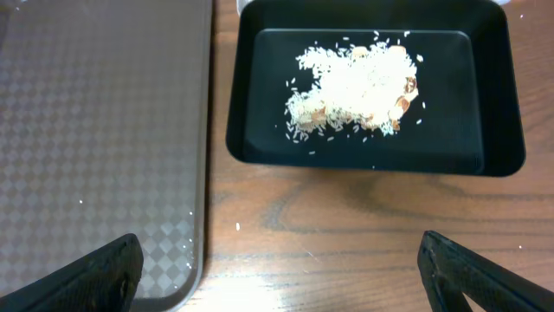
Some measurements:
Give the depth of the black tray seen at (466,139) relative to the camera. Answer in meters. Approximately 0.289 m.
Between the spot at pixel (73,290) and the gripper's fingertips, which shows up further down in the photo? The spot at pixel (73,290).
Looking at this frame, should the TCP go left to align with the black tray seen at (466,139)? No.
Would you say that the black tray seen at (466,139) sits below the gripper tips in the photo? No.
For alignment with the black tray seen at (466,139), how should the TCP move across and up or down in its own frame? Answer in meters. Right by 0.198 m, then down by 0.035 m.
